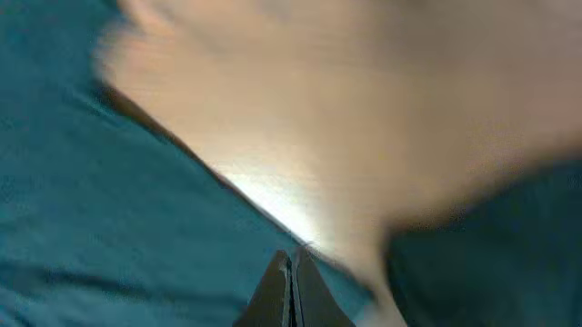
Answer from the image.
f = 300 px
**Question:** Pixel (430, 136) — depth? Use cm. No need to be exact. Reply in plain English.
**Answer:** The camera is separated from pixel (430, 136) by 28 centimeters.

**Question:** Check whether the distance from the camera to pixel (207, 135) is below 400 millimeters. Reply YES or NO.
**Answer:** YES

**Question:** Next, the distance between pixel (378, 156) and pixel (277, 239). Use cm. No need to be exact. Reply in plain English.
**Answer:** The distance of pixel (378, 156) from pixel (277, 239) is about 13 centimeters.

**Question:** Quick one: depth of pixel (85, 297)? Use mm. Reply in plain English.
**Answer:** The distance between the lens and pixel (85, 297) is 330 millimeters.

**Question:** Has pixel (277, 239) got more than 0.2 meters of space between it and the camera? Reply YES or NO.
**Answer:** YES

